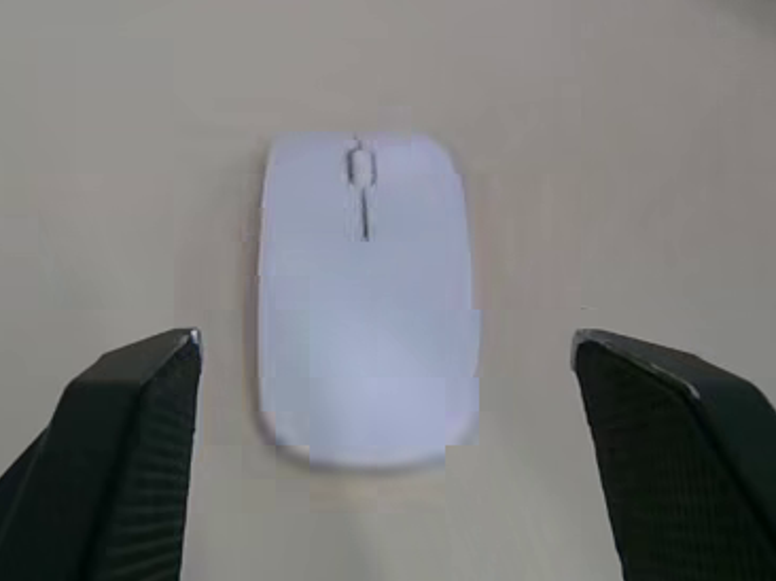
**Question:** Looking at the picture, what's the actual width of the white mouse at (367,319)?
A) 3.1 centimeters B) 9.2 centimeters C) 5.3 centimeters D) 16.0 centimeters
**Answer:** C

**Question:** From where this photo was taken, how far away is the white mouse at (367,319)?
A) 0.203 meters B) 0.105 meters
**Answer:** A

